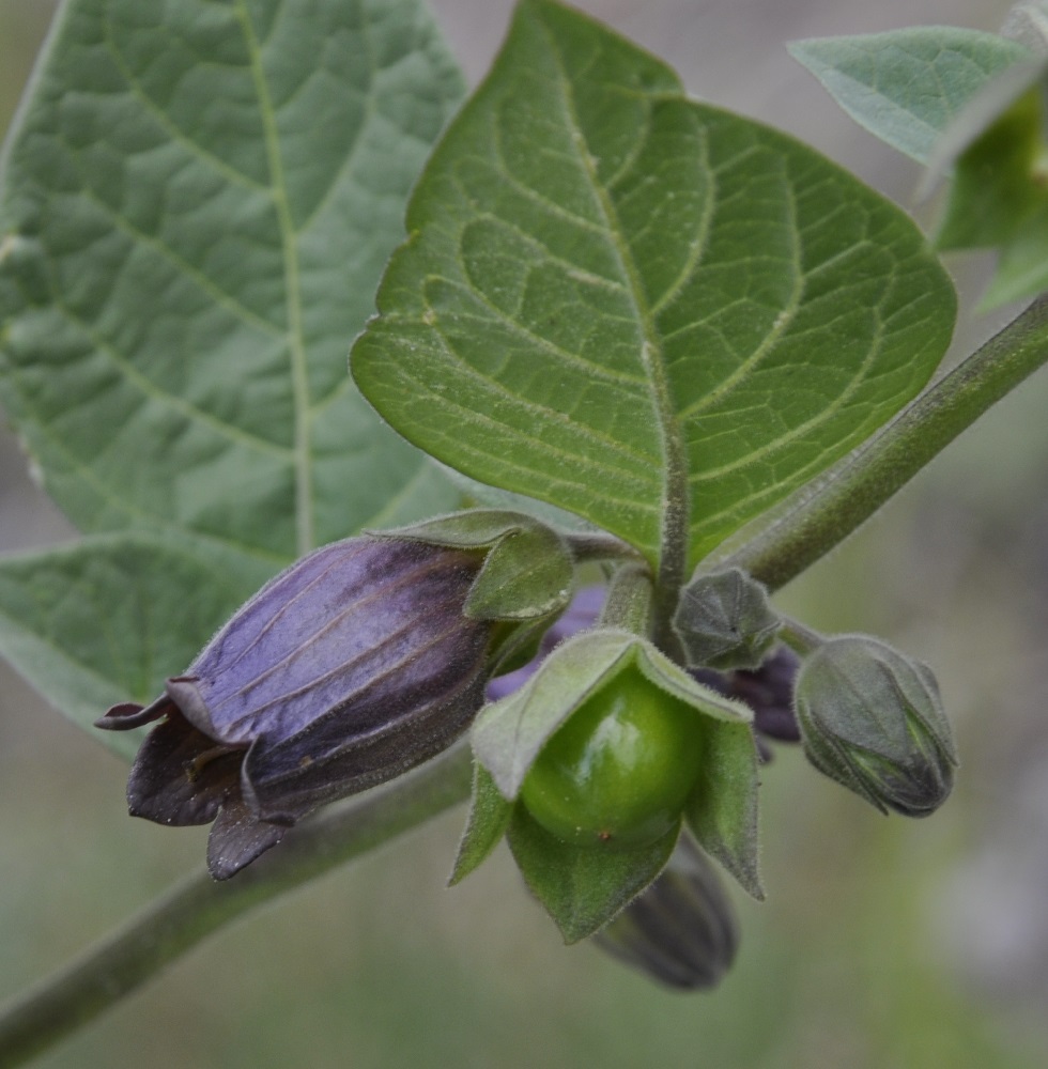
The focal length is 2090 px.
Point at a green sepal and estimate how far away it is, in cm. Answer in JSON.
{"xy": [569, 688], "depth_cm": 11.8}
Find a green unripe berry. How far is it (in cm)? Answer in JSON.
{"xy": [617, 767], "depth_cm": 11.9}
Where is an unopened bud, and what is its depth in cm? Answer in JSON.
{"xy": [876, 725], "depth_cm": 13.2}
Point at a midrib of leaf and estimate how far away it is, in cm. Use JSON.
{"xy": [653, 370], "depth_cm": 12.0}
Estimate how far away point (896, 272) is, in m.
0.12
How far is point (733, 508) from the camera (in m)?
0.13
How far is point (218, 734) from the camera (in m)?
0.12
